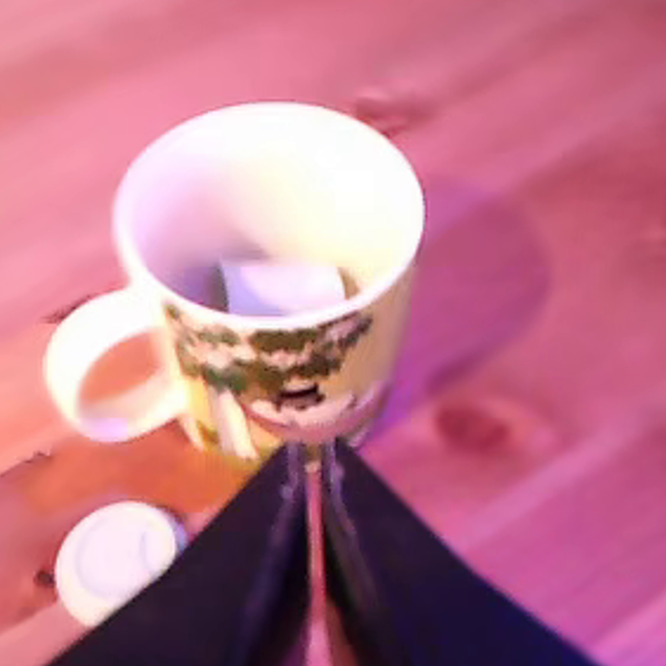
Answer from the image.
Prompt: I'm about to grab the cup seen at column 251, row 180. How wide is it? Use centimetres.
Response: 7.4 centimetres

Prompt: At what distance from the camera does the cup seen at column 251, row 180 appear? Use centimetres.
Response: 31.5 centimetres

